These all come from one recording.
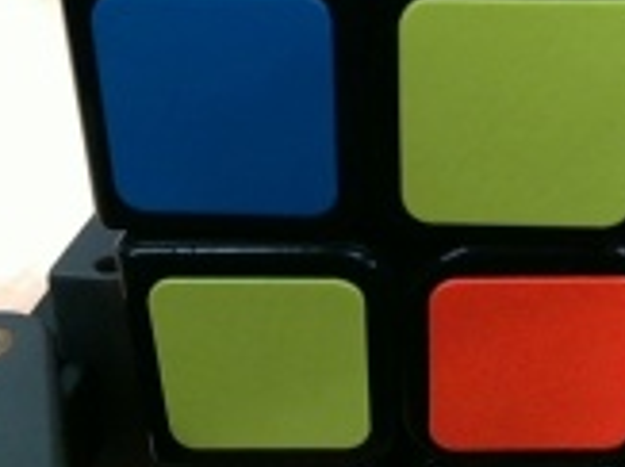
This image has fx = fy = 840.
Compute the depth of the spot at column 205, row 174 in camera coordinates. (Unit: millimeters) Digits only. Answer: 64
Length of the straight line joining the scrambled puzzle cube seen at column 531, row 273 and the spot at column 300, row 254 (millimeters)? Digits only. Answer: 18
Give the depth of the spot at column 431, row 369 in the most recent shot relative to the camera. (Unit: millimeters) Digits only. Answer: 69
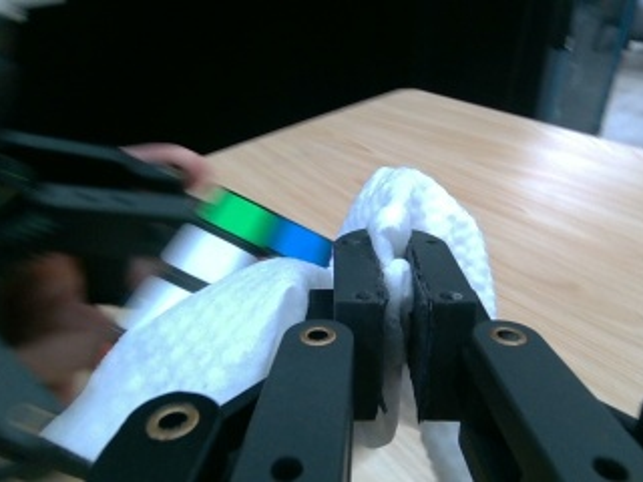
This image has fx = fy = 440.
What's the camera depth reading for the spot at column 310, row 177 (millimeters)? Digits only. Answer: 431
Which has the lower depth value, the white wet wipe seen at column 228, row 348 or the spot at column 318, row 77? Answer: white wet wipe seen at column 228, row 348
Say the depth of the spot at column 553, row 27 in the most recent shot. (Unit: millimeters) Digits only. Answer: 1176
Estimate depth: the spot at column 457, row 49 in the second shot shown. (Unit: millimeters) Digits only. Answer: 1303
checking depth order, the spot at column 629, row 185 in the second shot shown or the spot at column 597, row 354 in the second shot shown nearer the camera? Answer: spot at column 597, row 354 in the second shot shown
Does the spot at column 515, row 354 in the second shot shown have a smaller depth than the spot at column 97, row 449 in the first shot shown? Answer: Yes.
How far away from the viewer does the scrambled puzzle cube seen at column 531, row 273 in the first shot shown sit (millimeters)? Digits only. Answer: 64
